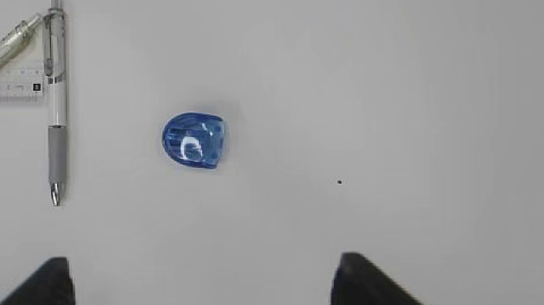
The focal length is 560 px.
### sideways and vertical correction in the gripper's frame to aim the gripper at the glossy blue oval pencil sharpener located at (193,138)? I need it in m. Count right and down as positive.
(0.001, 0.071)

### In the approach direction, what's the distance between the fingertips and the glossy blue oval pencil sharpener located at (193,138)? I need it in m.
0.243

